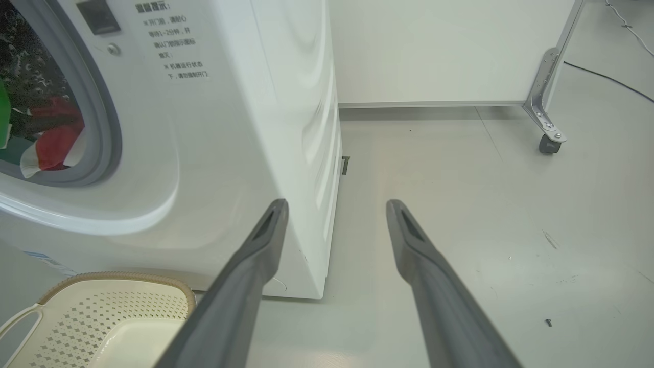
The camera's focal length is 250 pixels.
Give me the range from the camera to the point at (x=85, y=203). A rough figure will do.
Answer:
Roughly 34cm.
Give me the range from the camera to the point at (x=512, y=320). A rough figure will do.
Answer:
Roughly 42cm.
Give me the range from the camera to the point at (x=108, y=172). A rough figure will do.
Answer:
Roughly 29cm.
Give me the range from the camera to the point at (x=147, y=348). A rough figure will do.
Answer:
Roughly 45cm.
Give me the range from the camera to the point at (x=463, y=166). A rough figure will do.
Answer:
Roughly 70cm.
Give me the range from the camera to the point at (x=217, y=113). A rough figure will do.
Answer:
Roughly 19cm.
